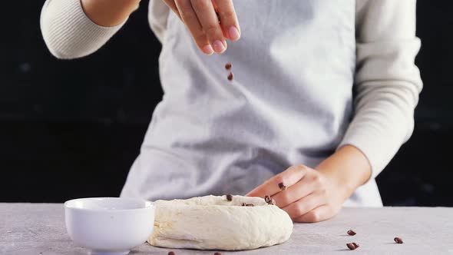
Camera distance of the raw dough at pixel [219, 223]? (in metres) 1.117m
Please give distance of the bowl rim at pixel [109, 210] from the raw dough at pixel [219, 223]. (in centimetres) 14.5cm
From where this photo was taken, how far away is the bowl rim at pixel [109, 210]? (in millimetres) 1046mm
